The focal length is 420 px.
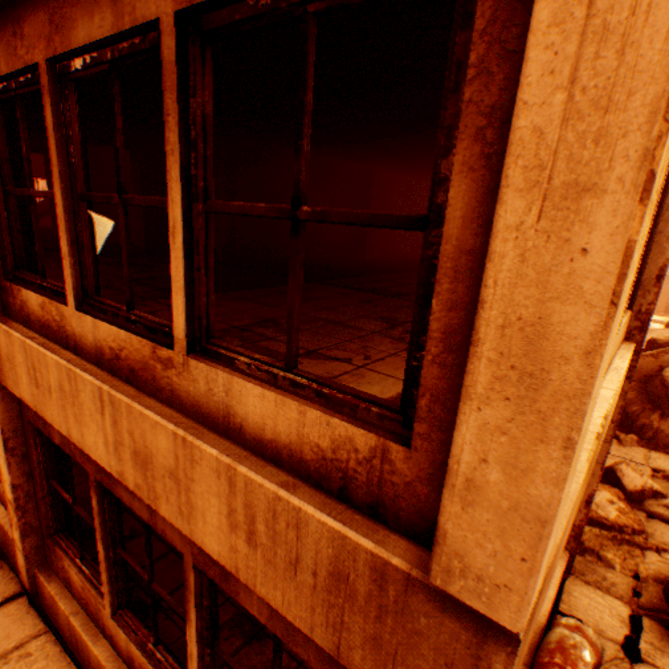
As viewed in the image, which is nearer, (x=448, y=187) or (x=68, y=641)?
(x=448, y=187)

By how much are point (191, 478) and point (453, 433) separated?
1.58 m

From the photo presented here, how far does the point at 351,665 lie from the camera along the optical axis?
68.1 inches

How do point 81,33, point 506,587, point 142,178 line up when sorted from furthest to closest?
point 142,178
point 81,33
point 506,587

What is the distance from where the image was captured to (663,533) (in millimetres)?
7076

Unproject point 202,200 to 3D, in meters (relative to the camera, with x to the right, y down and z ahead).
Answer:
(-0.66, -0.65, 2.12)

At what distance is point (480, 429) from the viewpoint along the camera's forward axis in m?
1.23

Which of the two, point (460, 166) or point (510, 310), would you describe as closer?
point (510, 310)

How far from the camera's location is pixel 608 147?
0.96 meters

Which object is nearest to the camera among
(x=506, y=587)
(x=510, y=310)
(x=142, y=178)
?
(x=510, y=310)

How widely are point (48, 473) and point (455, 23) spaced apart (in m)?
5.35

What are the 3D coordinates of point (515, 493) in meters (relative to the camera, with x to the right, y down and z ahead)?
(0.52, 0.46, 1.20)

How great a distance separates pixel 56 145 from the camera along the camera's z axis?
282 cm

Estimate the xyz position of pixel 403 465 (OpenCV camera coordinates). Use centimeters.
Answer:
(26, 49, 157)

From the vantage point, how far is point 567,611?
17.5ft

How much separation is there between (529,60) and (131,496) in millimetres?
3412

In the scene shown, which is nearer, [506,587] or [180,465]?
[506,587]

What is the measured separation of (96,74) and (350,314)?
12.3 feet

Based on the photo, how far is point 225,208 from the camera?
204cm

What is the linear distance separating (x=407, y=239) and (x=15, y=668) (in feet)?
49.3

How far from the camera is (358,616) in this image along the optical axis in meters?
1.66

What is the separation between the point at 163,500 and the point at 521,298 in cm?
234

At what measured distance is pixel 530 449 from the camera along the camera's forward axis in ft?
3.79
